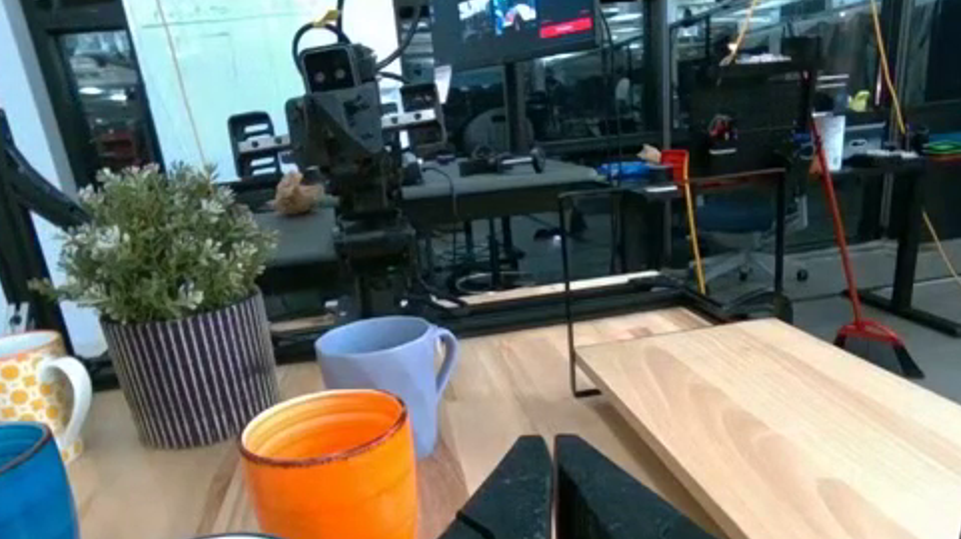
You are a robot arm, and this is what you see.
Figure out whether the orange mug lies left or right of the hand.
left
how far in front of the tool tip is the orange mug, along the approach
about 16.5 cm
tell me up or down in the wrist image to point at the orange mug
down
